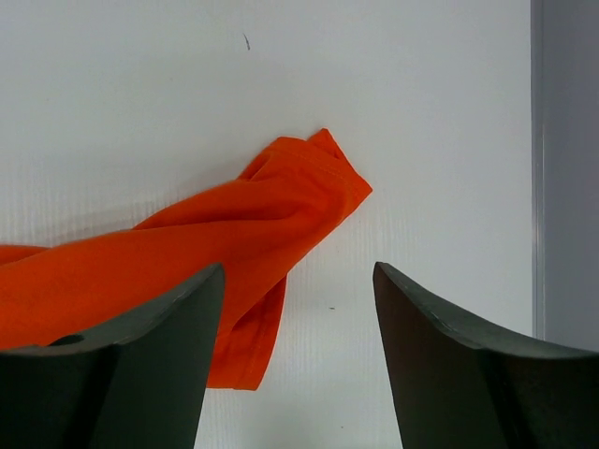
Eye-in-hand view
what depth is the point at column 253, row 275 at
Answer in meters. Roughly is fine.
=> 0.28 meters
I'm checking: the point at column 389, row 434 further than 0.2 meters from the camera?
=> Yes
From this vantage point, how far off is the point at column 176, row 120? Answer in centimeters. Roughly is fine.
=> 30 centimeters
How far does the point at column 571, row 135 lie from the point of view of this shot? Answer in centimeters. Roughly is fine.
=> 41 centimeters
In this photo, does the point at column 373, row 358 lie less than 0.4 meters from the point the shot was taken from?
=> Yes
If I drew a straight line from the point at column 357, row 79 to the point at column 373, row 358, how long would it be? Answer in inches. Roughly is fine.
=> 10 inches
